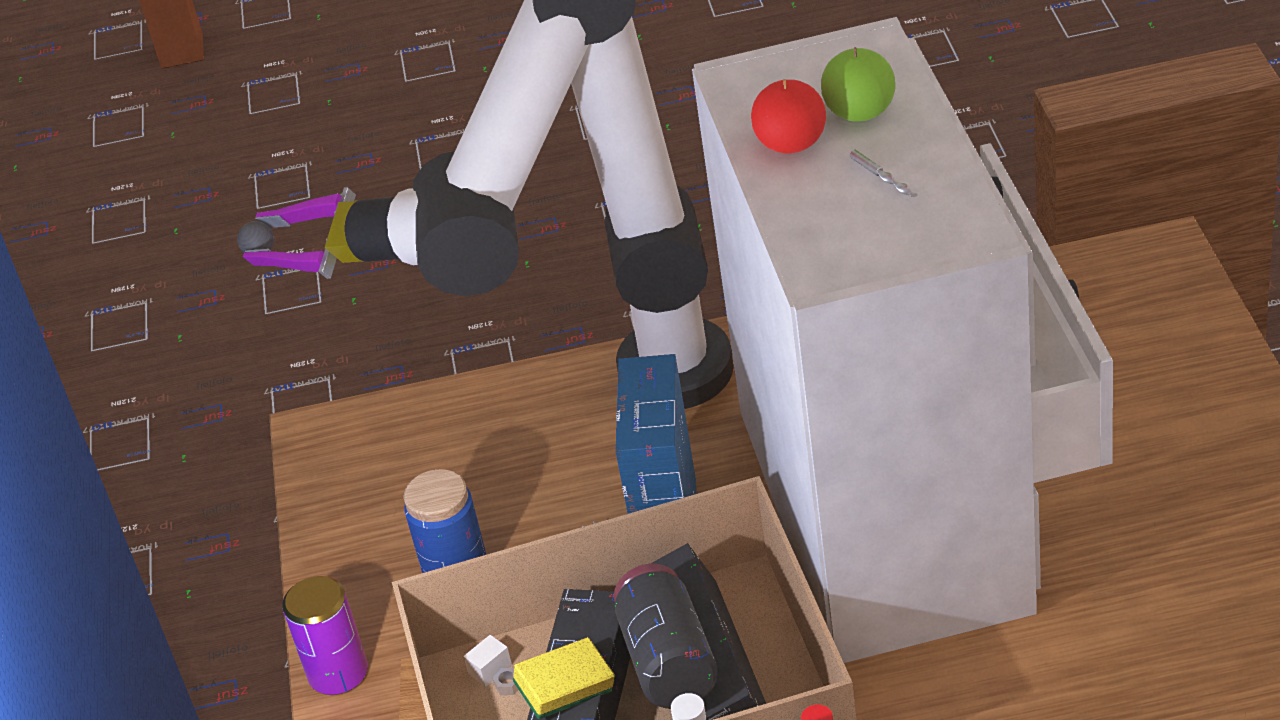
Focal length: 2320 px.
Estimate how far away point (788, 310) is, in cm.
209.8
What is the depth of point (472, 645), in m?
2.482
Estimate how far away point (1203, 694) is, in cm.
231.2
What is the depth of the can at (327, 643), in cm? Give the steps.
Physical size: about 13.2 cm
Opposite edges: (306, 579), (344, 692)
Apparent size = sqrt((344 - 306)^2 + (692 - 579)^2) = 119 px
Depth = focal length * physical size / apparent size = 2320 * 13.2 / 119 = 257.3 cm
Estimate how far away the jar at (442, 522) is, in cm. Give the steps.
Physical size: about 10.3 cm
Opposite edges: (428, 471), (454, 563)
Apparent size = sqrt((454 - 428)^2 + (563 - 471)^2) = 96 px
Depth = focal length * physical size / apparent size = 2320 * 10.3 / 96 = 248.9 cm
